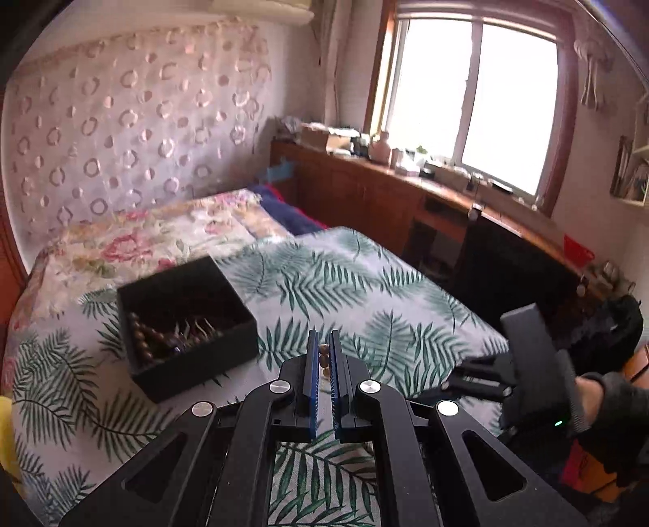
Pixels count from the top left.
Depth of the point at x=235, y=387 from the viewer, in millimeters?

about 216 mm

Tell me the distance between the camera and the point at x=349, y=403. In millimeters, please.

about 74 mm

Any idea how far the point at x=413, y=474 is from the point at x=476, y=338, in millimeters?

about 342 mm

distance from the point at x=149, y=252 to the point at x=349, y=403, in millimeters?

about 1036 mm

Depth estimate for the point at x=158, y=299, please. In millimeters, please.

about 253 mm

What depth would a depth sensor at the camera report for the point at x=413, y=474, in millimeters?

about 42 mm

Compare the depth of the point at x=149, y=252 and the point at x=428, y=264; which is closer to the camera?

the point at x=149, y=252

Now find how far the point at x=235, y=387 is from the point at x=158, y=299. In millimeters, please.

about 143 mm

